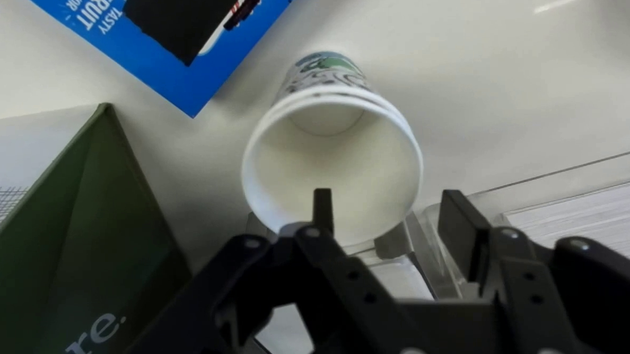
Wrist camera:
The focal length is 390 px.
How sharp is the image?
Slightly soft and blurry

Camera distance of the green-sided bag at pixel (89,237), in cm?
29.4 centimeters.

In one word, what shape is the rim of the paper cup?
Round

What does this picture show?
A black robotic gripper reaches toward white paper cups lying on a pale surface, with a blue package and a dark green item nearby.

